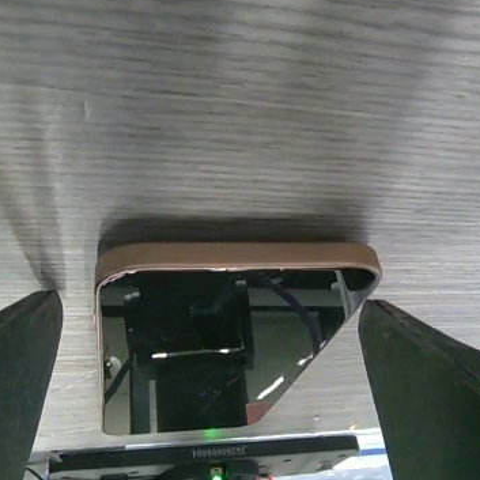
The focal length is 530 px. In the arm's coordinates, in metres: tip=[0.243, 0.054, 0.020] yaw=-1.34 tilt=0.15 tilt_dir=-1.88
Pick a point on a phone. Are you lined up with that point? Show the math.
Phone: at (210, 328)
Going straight down, the gripper lands at: (206, 304)
Error right in the picture: about 0.001 m
Error up in the picture: about -0.010 m
Picture right, in the arm's axes = (cos(yaw), sin(yaw)) = (cos(-1.34), sin(-1.34)) = (0.229, -0.973)
Picture up, in the arm's axes = (-sin(yaw), cos(yaw)) = (0.973, 0.229)
Move = error right * picture right + error up * picture up = 0.001 * (0.229, -0.973) + (-0.010) * (0.973, 0.229) = (-0.010, -0.003) m
New position = tip + move = (0.243, 0.054) + (-0.010, -0.003) = (0.233, 0.051) m
Length of the move = sqrt((-0.010)^2 + (-0.003)^2) = 0.010 m
Lined up (within 0.02 m)? 0.010 < 0.02, so yes
